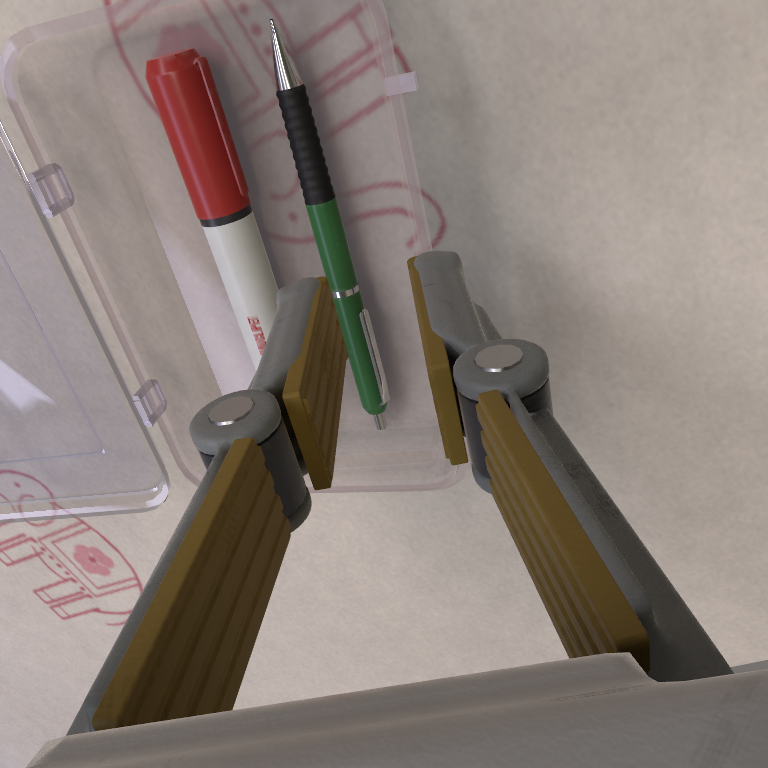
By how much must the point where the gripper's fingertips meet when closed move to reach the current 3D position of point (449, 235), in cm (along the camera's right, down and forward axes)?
(2.3, -3.7, 5.6)

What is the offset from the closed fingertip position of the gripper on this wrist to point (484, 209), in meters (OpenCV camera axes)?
(0.033, -0.043, 0.049)

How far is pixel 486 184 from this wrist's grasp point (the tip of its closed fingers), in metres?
0.075

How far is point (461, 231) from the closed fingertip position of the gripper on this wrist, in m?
0.071

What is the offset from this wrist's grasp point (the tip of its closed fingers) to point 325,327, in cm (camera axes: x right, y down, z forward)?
(-1.2, -0.2, -0.6)

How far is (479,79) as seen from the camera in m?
0.200

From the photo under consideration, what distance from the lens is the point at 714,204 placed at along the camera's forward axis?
8.07 inches

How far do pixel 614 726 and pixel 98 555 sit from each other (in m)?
0.364

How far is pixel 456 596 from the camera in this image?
322 millimetres

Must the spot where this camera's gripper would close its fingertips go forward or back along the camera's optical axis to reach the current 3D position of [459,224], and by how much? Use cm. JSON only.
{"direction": "forward", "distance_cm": 5.3}

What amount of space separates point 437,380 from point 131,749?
0.277 ft

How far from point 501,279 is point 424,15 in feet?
0.269

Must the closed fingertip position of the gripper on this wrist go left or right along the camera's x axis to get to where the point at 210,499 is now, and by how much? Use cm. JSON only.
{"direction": "left", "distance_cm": 2.5}

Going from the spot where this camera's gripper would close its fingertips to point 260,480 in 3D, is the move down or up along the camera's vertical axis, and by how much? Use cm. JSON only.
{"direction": "down", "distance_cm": 2.8}

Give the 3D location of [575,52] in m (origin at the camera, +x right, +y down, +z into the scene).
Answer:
(0.052, -0.090, 0.191)

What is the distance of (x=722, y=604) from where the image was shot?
0.289 metres

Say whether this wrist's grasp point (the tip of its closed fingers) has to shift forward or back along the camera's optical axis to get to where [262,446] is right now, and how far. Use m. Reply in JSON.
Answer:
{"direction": "back", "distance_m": 0.045}

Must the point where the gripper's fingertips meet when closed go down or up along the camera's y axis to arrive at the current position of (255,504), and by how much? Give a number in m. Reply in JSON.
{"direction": "down", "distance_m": 0.032}

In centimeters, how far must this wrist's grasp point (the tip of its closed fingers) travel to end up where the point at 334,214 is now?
6.7

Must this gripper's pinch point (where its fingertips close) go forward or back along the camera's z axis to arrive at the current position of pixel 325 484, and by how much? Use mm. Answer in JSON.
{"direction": "back", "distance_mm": 28}
